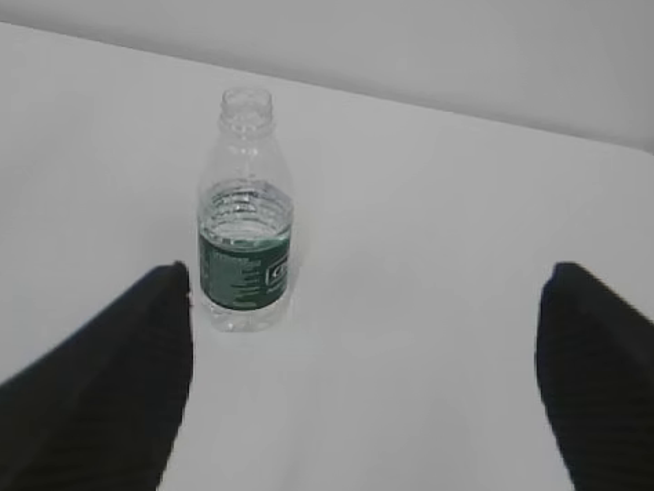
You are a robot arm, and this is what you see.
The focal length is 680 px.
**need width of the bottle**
2.3 in.

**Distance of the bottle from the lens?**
16.1 in.

